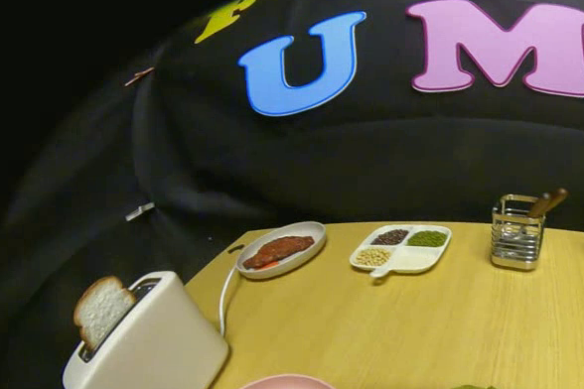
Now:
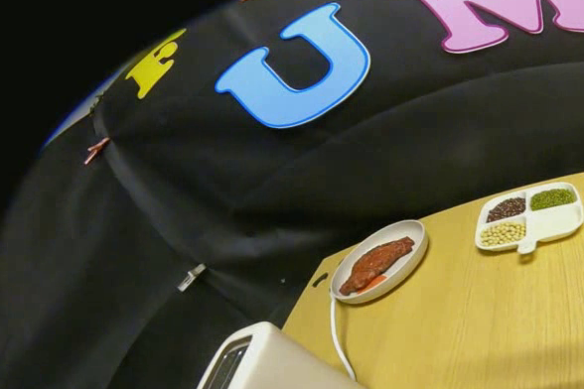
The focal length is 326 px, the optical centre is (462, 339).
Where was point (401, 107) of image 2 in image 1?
[357, 126]
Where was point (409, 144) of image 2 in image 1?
[349, 159]
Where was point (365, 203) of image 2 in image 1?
[295, 196]
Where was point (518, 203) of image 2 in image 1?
[401, 235]
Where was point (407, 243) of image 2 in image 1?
[307, 242]
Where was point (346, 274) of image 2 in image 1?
[253, 251]
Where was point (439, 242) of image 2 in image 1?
[330, 248]
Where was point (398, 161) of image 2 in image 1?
[334, 170]
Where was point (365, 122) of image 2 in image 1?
[325, 129]
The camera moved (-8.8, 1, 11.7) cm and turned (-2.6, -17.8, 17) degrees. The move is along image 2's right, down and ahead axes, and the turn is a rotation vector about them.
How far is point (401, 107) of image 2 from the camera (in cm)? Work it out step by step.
Match in image 1: (357, 126)
Lens distortion: too large to triangulate
Estimated depth ≈ 43.5 cm
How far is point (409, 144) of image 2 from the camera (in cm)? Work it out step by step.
Match in image 1: (349, 159)
Lens distortion: too large to triangulate
Estimated depth ≈ 50.3 cm
